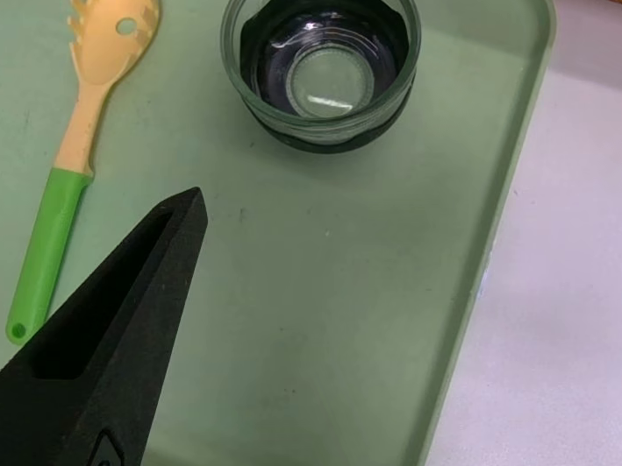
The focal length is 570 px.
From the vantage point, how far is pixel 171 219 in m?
0.10

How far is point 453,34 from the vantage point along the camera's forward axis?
0.26 metres

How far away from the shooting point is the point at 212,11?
0.913 ft

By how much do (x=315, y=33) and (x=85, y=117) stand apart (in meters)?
0.11

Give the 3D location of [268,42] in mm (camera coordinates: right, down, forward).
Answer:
(-18, -82, 247)

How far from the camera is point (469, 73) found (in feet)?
0.85

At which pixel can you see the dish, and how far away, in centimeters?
(325,45), 26.3 centimeters

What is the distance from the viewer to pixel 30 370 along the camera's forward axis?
75 mm

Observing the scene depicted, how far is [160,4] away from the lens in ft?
0.93

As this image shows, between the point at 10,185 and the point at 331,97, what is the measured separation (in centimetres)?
15.2

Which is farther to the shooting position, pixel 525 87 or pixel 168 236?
pixel 525 87

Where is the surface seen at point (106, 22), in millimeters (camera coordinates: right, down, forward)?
(-94, -98, 275)

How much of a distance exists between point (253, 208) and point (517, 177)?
0.396 ft

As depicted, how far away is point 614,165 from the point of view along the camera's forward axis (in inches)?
9.78

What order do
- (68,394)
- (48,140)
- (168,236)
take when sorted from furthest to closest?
(48,140)
(168,236)
(68,394)

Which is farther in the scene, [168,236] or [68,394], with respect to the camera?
[168,236]

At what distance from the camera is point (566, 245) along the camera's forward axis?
0.24 meters

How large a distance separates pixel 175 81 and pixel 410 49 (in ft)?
0.38
